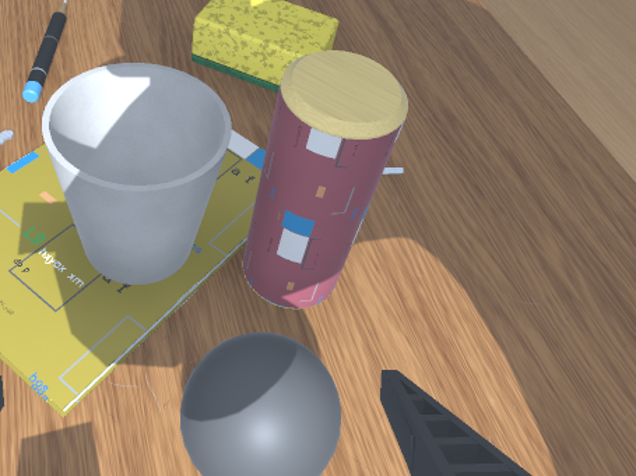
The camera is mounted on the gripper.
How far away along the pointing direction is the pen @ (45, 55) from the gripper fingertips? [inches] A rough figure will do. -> 12 inches
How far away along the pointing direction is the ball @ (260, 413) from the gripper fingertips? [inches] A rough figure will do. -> 3 inches
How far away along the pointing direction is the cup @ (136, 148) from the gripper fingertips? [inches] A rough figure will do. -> 8 inches
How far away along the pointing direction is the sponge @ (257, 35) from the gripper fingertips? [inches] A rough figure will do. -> 12 inches
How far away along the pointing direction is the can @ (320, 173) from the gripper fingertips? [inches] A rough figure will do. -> 5 inches
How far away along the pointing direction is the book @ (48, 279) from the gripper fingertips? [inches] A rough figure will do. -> 7 inches
